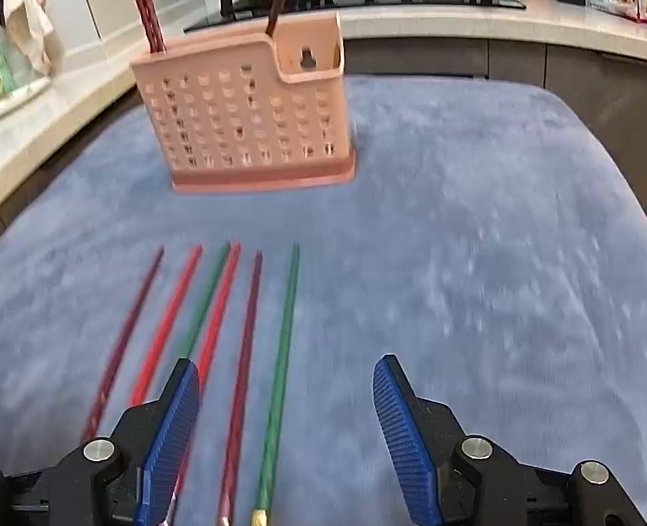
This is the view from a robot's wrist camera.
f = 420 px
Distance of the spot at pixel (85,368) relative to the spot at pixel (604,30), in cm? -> 95.1 cm.
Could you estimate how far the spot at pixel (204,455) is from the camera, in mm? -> 212 mm.
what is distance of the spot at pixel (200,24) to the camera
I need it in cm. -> 84.9 cm.
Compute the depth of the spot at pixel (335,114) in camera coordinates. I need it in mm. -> 344 mm.
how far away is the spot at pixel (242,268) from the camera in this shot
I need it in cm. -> 31.7 cm.
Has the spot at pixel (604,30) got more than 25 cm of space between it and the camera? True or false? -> True.
